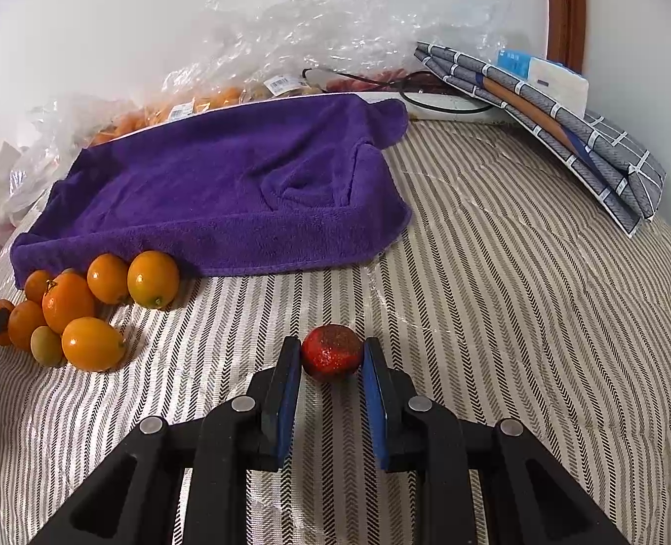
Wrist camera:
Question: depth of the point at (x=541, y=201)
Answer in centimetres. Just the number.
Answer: 19.7

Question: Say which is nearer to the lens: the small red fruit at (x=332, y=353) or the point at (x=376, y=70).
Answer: small red fruit at (x=332, y=353)

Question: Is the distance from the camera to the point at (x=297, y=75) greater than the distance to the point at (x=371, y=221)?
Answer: yes

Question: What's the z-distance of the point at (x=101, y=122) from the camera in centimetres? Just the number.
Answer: 32.3

